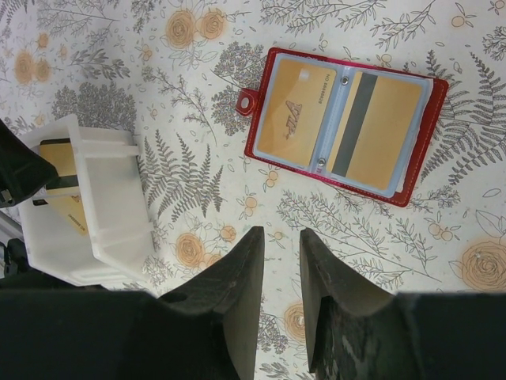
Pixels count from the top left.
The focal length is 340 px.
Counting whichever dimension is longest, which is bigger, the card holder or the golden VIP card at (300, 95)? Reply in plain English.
If the card holder and the golden VIP card at (300, 95) were placed side by side, the bigger would be the card holder.

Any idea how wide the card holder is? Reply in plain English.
Edge to edge, the card holder spans 10.1 cm.

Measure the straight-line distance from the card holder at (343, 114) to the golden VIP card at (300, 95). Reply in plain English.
The actual distance between the card holder at (343, 114) and the golden VIP card at (300, 95) is close to 4.3 cm.

